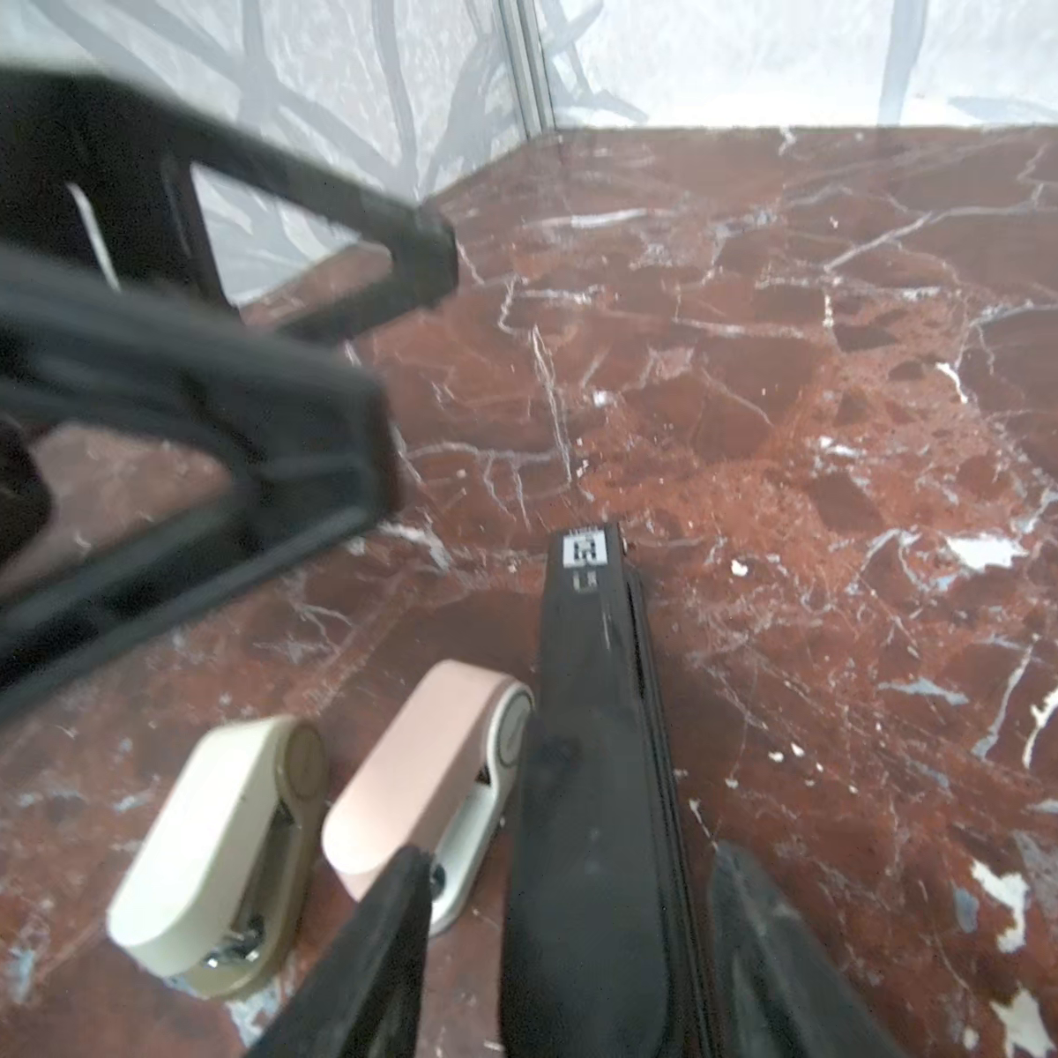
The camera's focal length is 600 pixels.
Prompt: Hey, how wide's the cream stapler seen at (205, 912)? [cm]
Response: Somewhere near 4.3 cm.

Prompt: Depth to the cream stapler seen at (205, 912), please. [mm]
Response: It's roughly 141 mm from the lens.

